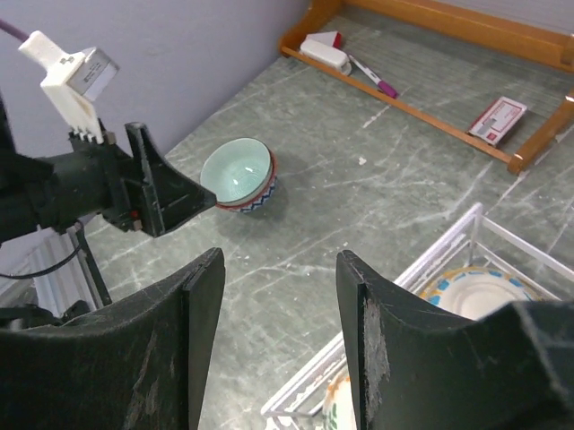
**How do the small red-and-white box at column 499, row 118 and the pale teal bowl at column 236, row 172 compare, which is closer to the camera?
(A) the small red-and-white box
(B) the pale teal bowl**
(A)

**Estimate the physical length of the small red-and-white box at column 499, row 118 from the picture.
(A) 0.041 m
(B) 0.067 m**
(B)

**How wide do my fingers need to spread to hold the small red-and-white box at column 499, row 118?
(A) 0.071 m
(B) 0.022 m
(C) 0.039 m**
(C)

